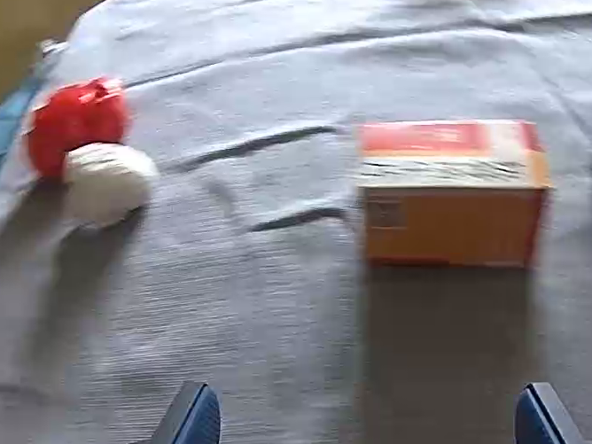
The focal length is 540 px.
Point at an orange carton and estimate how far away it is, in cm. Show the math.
Location: (450, 193)
Edge pixels: (358, 194), (549, 194)
Size in pixels = 549 − 358 = 191 px
Actual size ≈ 8.1 cm
Distance from the camera = focal length × actual size / size in pixels = 540 × 8.1 / 191 = 22.9 cm
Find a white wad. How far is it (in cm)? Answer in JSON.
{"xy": [110, 183], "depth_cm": 26.9}
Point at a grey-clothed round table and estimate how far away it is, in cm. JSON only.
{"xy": [453, 397], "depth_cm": 20.9}
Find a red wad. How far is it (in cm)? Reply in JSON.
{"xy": [76, 121], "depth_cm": 30.5}
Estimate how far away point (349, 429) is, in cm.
20.4
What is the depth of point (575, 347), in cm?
21.7
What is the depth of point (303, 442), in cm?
20.2
